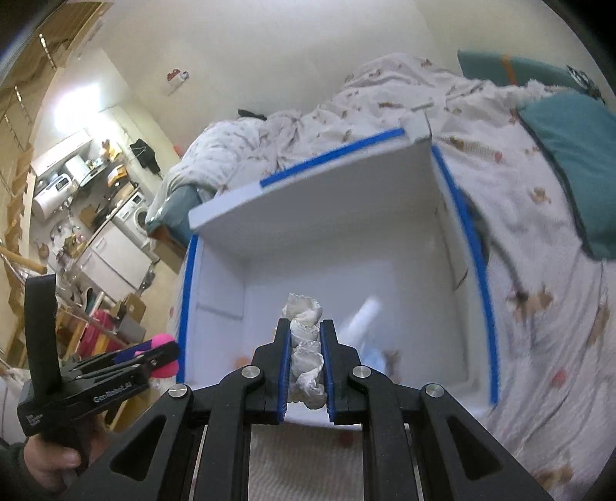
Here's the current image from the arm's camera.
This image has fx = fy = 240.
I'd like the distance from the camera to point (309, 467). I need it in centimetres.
20 cm.

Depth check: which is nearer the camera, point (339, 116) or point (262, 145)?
Point (339, 116).

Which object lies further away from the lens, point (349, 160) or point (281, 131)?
Point (281, 131).

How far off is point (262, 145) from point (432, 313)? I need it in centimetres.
112 cm.

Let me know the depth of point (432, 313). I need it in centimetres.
24 cm.

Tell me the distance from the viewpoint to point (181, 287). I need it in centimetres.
51 cm.

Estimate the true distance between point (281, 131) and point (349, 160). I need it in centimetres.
107 cm.

